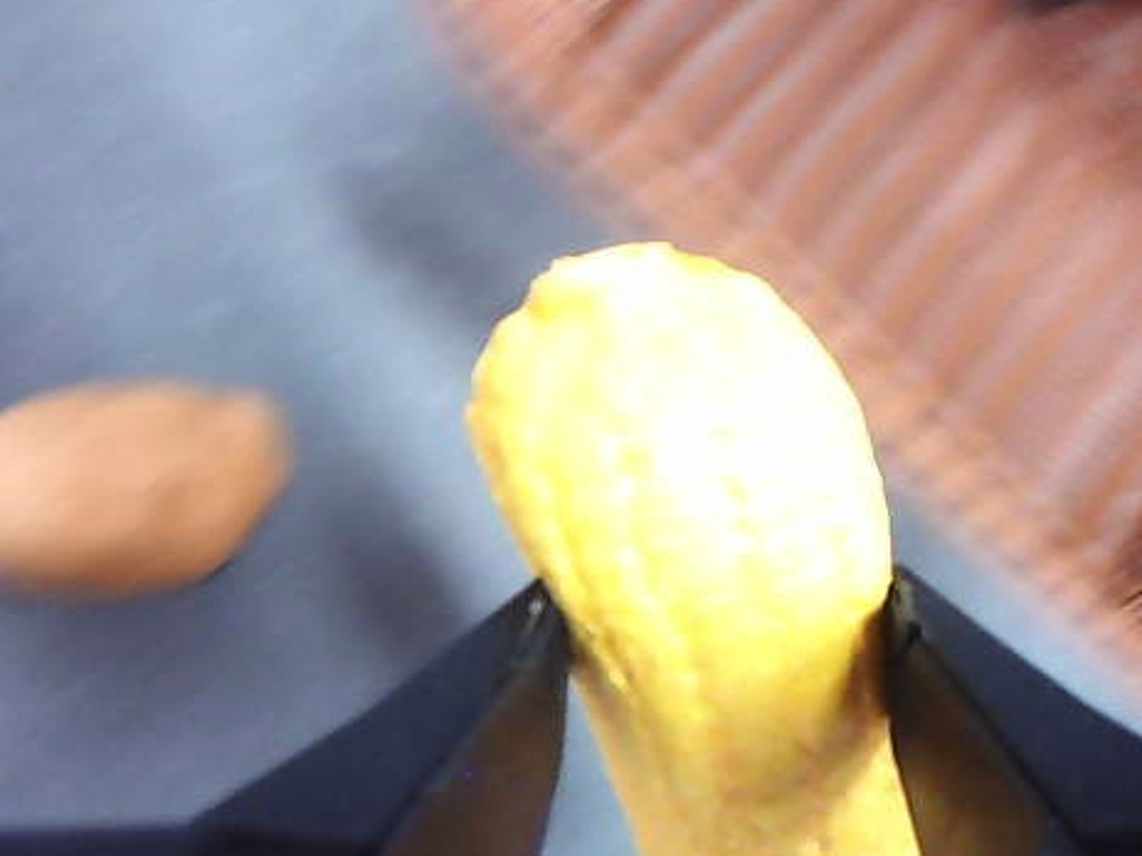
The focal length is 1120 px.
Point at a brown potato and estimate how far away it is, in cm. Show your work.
Location: (102, 487)
Opposite edges: (108, 383), (108, 595)
Span in the image = 595 - 383 = 212 px
True span ~ 6.2 cm
Distance = focal length * true span / span in the image = 1120 * 6.2 / 212 = 32.8 cm
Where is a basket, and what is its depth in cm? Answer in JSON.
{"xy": [1133, 284], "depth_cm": 43.4}
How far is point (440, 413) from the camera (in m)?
0.425
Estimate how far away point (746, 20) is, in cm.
42.9
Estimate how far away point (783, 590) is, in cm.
11.6
